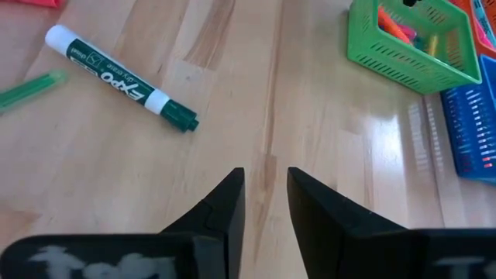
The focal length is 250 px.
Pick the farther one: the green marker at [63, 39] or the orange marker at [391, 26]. orange marker
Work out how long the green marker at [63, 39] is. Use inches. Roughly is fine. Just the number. 5
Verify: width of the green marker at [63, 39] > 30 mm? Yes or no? no
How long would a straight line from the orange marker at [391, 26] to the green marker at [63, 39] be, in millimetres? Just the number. 346
